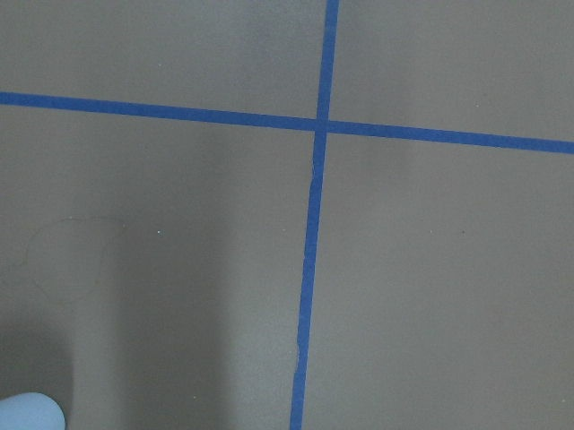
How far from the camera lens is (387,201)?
0.344 metres

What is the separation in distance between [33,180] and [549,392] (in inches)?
18.43

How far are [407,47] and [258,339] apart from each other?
272 mm

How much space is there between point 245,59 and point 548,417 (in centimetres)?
39.9

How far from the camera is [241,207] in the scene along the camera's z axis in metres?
0.340

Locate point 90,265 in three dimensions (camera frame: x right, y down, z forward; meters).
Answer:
(-0.161, 0.043, 0.338)

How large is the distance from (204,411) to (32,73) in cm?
31.0

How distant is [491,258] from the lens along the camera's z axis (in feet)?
1.145

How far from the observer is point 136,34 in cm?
33.4

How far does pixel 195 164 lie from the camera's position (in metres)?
0.338

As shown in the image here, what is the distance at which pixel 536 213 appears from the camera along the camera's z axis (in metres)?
0.349

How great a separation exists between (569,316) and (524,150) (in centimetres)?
14.8

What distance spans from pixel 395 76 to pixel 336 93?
0.165 feet

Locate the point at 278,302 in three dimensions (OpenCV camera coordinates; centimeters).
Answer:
(-0.7, 7.4, 34.4)

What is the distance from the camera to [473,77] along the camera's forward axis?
34.4 cm

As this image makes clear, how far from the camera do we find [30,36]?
331 millimetres

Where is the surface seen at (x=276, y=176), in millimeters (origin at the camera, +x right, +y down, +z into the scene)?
(-9, -30, 341)

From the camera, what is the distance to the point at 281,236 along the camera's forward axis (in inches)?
13.47
